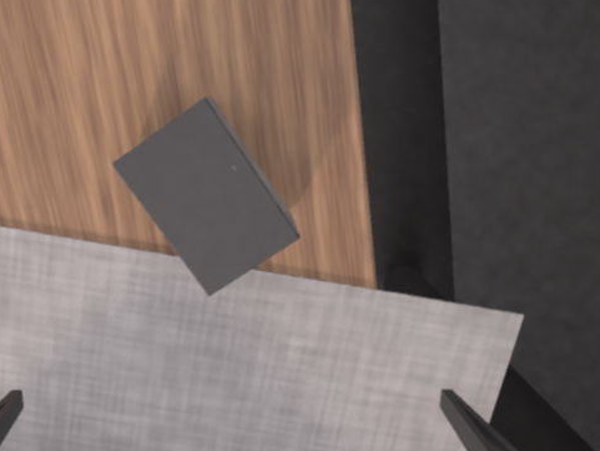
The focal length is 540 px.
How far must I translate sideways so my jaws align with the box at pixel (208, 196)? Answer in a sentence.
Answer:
The left-right offset of the box with respect to the end effector is 0.9 cm left.
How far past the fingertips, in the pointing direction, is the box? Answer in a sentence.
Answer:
Projected onto the approach axis, the distance from the fingertips to the box comes to 7.8 cm.
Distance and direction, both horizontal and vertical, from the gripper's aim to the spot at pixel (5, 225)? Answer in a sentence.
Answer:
Relative to where the gripper currently aims, the spot at pixel (5, 225) lies 10.3 cm left and 1.3 cm up.
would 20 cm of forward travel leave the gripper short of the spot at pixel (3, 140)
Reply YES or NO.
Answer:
NO.
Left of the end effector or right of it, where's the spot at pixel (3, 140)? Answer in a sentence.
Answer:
Aligning the TCP with the spot at pixel (3, 140) requires a shift to the left.
